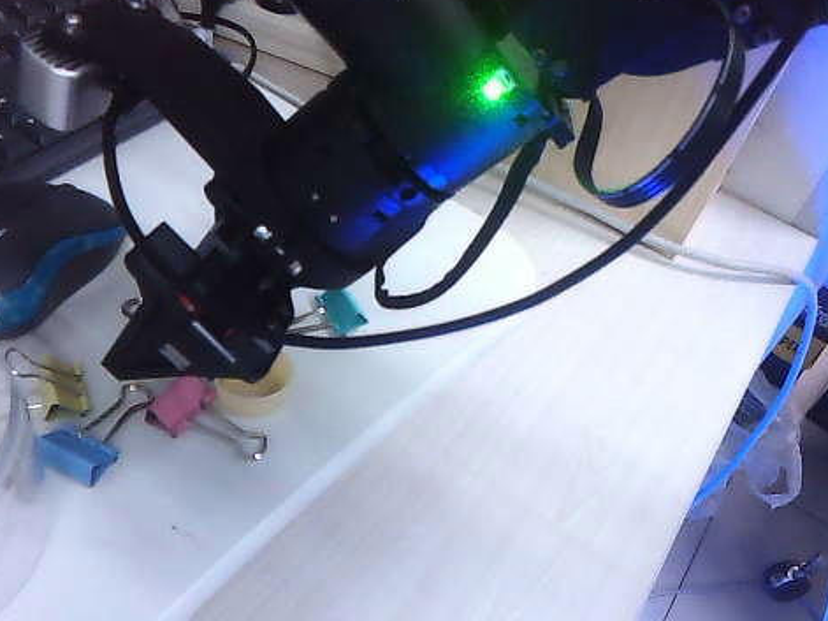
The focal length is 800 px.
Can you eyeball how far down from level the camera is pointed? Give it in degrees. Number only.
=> 44
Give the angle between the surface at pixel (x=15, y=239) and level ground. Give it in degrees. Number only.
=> 18
